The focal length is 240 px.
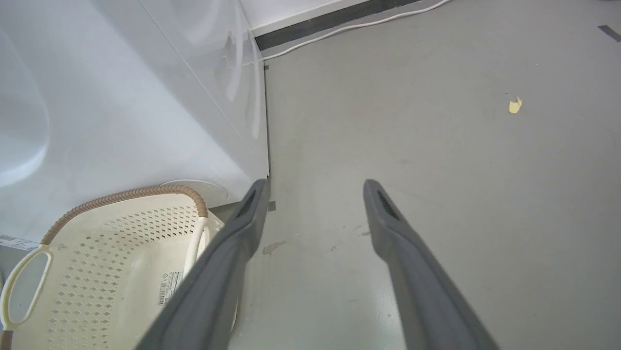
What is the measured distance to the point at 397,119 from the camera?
49.4cm

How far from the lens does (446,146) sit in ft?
1.437

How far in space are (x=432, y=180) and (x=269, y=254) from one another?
31.3 cm

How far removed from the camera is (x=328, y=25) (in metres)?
0.688

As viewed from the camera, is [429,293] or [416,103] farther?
[416,103]

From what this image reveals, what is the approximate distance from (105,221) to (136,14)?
1.154ft

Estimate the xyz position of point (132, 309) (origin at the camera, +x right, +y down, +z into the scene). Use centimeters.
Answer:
(-31.6, 25.0, 41.1)

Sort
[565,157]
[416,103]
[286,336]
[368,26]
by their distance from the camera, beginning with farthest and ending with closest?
[368,26], [416,103], [565,157], [286,336]

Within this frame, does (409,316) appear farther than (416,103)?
No

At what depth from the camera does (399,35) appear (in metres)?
0.620

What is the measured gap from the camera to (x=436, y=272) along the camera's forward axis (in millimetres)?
66

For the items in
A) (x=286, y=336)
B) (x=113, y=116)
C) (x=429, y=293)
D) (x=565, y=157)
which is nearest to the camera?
(x=429, y=293)

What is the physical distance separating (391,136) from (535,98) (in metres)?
0.283

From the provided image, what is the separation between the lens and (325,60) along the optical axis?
644 millimetres

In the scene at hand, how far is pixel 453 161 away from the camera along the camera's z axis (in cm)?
42.0

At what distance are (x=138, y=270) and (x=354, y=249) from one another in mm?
416

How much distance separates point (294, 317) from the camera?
0.354 metres

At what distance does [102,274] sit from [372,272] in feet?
1.548

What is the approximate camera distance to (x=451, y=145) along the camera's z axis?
43.6cm

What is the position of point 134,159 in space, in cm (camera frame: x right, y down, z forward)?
(-22.6, -1.4, 30.4)

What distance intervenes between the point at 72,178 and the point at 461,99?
2.236 ft

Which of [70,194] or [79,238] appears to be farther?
[79,238]

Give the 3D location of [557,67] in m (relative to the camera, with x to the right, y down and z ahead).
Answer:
(0.514, -0.212, 0.462)
